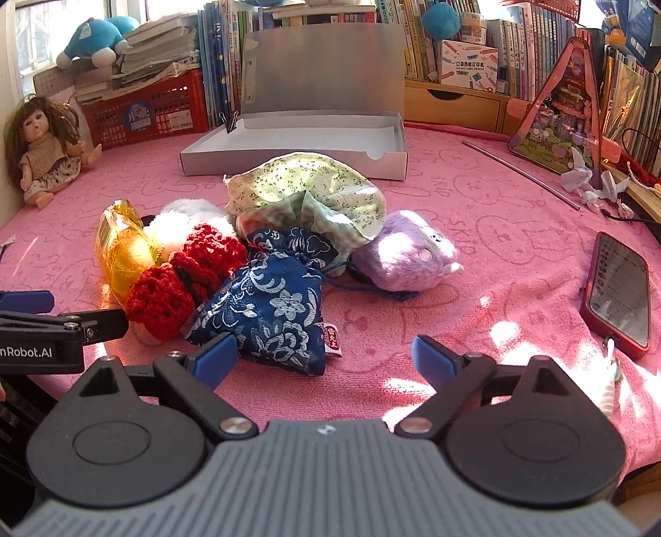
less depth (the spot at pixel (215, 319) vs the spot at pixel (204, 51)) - the spot at pixel (215, 319)
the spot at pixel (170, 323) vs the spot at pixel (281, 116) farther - the spot at pixel (281, 116)
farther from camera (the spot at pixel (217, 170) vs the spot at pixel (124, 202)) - the spot at pixel (217, 170)
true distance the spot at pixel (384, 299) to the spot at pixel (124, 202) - 242mm
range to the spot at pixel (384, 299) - 209mm
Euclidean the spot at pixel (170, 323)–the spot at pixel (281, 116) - 473mm
